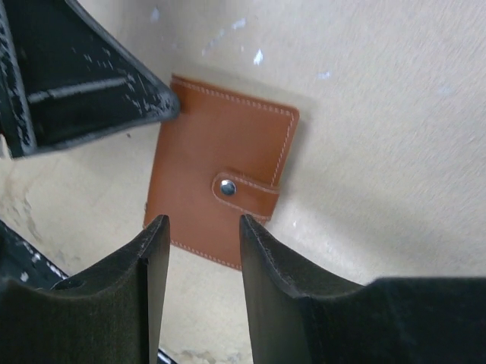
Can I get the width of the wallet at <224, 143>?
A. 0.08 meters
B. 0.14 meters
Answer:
A
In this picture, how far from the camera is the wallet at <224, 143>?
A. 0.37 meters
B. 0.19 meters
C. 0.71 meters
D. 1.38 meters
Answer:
B
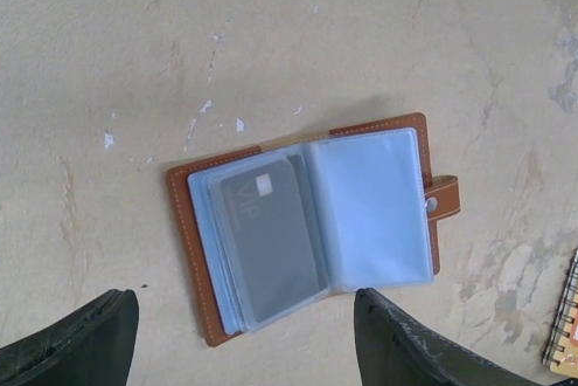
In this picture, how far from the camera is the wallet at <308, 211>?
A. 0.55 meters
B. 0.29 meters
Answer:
B
